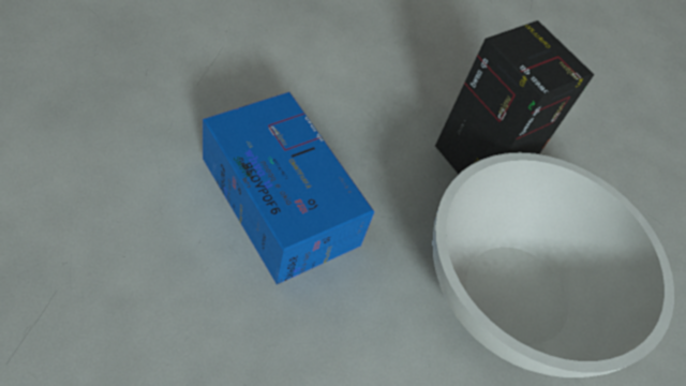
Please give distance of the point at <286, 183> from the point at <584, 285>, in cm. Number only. 14.7
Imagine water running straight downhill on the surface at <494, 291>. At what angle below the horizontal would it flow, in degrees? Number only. 0
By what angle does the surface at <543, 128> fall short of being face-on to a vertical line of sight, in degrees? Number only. 90
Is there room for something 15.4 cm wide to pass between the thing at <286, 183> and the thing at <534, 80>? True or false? False.
